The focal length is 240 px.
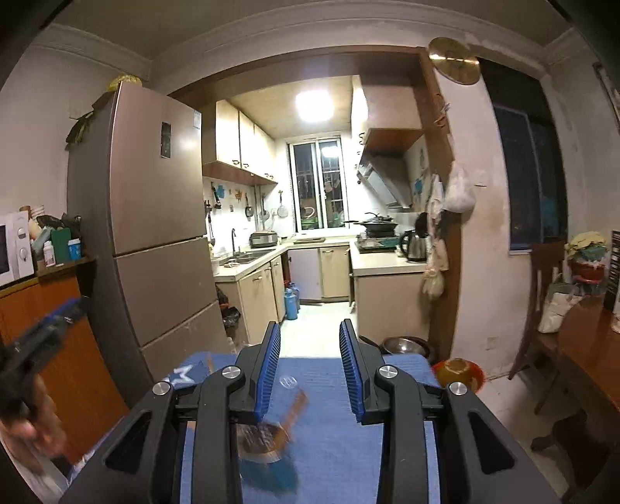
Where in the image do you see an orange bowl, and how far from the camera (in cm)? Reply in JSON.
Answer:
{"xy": [461, 372], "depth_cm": 96.0}

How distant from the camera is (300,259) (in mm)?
3000

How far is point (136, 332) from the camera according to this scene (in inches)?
26.91

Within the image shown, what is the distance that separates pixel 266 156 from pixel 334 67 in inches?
72.55

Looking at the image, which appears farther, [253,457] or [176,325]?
[176,325]

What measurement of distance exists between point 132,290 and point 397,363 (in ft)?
3.00

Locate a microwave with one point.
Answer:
(14, 248)

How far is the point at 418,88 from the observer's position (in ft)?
3.48

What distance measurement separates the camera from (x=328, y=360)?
0.67m

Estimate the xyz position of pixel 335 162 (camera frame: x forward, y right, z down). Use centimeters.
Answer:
(323.5, 38.7, -147.9)

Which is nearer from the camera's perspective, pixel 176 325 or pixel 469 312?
pixel 176 325

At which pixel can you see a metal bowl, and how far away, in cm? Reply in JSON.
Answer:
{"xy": [405, 345], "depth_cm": 141.5}

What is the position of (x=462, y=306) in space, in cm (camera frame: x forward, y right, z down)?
(111.1, 84.9, 23.4)

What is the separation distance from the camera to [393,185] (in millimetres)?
1863

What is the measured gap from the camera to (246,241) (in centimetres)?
298.1

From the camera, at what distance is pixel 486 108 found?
861 mm

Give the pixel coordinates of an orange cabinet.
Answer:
(58, 349)

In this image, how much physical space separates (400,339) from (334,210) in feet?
7.69

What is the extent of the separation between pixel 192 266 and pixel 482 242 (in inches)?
58.49

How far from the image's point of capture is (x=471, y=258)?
1.06 metres

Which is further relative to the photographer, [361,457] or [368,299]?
[368,299]

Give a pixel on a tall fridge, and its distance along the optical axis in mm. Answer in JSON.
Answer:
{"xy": [155, 217], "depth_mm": 802}

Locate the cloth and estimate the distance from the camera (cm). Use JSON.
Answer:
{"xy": [329, 446], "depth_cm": 36.1}
